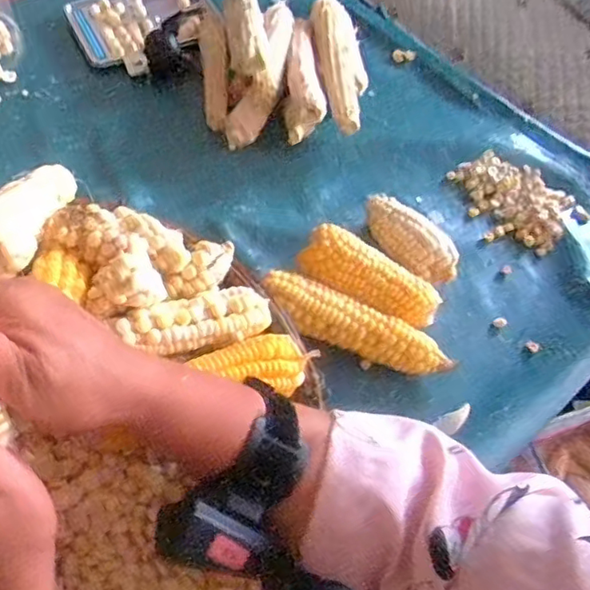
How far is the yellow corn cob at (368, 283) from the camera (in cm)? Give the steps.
Edge pixels: (307, 242), (440, 305)
Real size ~ 12.5 cm
Apparent size = sqrt((440 - 307)**2 + (305 - 242)**2) = 147 px
Focal length ~ 580 px
Distance from the camera = focal length * real size / apparent size = 580 * 12.5 / 147 = 49.3 cm
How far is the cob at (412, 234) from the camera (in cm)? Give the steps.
Edge pixels: (365, 208), (458, 271)
Real size ~ 10.0 cm
Apparent size = sqrt((458 - 365)**2 + (271 - 208)**2) = 112 px
Distance from the camera = focal length * real size / apparent size = 580 * 10.0 / 112 = 51.8 cm
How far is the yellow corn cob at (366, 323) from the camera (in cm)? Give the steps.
Edge pixels: (261, 283), (450, 367)
Real size ~ 17.1 cm
Apparent size = sqrt((450 - 261)**2 + (367 - 283)**2) = 207 px
Distance from the camera = focal length * real size / apparent size = 580 * 17.1 / 207 = 47.9 cm
